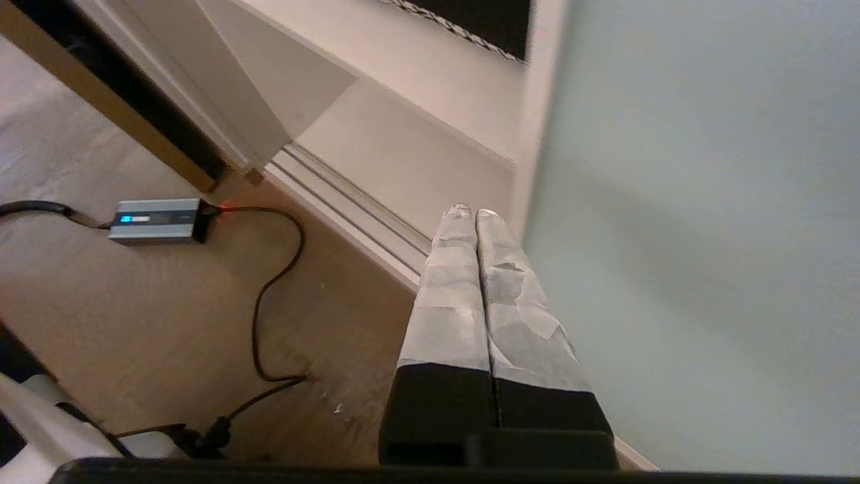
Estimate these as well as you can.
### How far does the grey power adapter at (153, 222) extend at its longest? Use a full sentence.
At its longest, the grey power adapter at (153, 222) measures roughly 0.232m.

